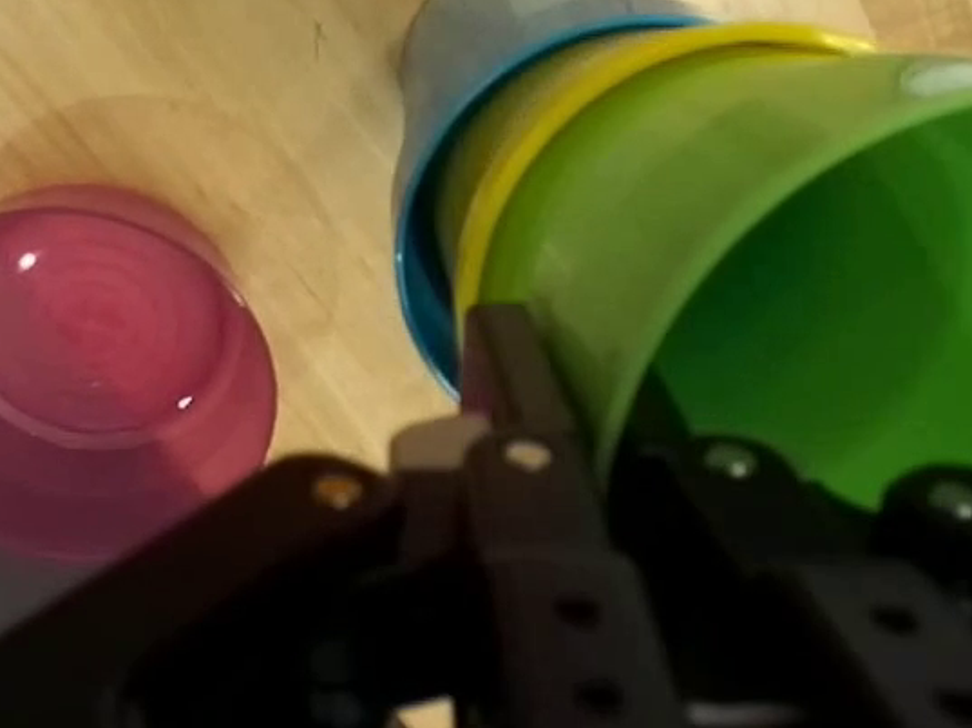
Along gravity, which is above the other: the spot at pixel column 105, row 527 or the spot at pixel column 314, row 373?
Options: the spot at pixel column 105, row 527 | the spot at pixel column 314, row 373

the spot at pixel column 105, row 527

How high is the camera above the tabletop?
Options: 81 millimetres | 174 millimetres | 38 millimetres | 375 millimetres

375 millimetres

